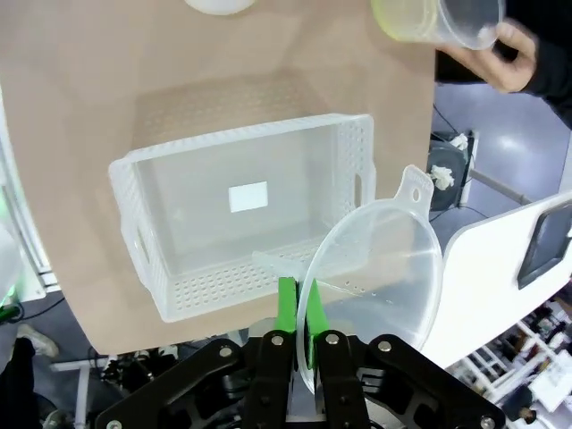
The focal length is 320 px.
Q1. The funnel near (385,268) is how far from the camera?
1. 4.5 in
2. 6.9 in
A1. 2

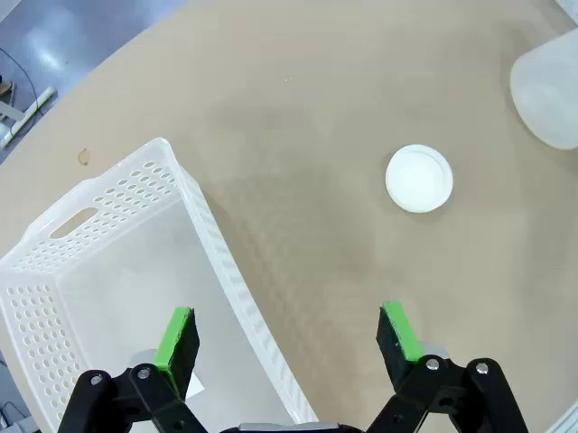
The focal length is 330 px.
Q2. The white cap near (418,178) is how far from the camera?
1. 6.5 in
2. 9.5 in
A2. 2

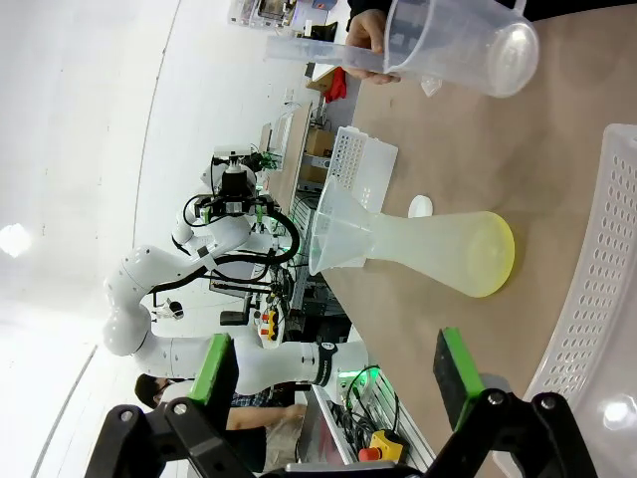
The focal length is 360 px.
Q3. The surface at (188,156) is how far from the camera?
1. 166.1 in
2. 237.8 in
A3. 1

